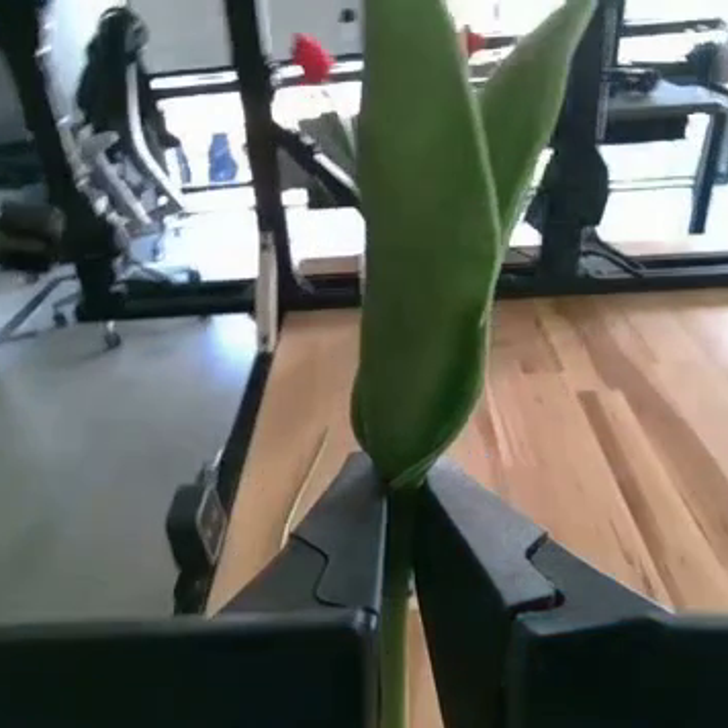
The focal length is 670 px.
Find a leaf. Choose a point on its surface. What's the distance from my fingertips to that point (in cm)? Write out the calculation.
Where the fingertips would meet: at (415, 482), depth ≈ 10.9 cm
Leaf: at (422, 152), depth ≈ 8.6 cm
Ahead = object depth - fingertip depth = 8.6 - 10.9 = -2.3 cm
Right of the fingertips ≈ -0.1 cm
Down from the fingertips ≈ -4.6 cm
Straight-line distance = √(ahead² + right² + down²) = √((-2.3)² + (-0.1)² + (-4.6)²) = 5.1 cm
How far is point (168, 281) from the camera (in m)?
0.916
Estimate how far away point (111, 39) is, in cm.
240.4
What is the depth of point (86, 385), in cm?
249.9
